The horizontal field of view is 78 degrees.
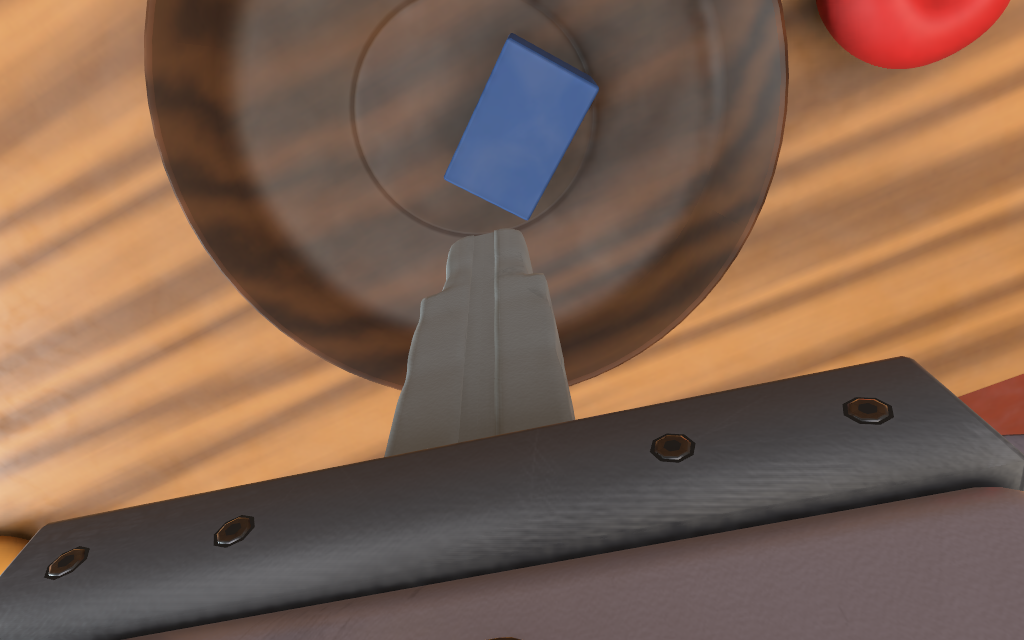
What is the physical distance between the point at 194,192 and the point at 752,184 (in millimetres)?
338

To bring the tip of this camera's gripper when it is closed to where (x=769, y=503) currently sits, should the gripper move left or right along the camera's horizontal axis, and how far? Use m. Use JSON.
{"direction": "right", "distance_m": 0.029}

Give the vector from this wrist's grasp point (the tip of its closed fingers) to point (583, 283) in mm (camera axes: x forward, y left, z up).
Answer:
(262, -56, 11)

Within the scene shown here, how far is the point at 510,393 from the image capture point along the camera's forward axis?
10.3 cm

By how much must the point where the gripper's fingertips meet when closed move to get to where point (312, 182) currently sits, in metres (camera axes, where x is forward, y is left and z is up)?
(0.238, 0.129, 0.078)

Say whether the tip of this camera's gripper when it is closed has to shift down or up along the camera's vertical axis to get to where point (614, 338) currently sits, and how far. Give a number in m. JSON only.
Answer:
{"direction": "down", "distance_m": 0.027}

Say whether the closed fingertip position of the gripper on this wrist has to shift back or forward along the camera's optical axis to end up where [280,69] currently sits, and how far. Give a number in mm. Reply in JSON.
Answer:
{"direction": "forward", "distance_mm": 204}

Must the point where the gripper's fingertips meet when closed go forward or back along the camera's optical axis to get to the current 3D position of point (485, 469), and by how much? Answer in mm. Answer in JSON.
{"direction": "back", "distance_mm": 113}

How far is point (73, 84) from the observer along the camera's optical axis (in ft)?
1.361

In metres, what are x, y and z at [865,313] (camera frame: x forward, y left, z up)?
(0.475, -0.267, 0.005)

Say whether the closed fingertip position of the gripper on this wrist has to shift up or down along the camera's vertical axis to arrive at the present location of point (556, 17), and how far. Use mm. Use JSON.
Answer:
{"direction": "up", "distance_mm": 168}

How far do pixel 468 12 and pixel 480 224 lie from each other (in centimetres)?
13.4

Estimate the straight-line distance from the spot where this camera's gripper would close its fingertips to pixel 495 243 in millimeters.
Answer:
18

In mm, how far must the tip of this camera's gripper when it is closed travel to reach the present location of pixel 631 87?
258

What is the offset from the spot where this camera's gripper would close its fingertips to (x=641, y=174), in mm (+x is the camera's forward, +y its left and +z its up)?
(229, -90, 81)

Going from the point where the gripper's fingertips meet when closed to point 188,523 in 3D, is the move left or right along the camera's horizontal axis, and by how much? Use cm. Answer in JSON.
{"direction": "left", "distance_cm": 3.3}

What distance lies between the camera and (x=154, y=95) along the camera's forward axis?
0.354 meters

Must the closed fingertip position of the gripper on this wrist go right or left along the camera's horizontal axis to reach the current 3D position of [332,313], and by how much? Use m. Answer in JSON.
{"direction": "left", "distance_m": 0.121}

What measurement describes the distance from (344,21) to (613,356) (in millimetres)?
271

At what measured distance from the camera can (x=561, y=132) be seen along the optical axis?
0.363m
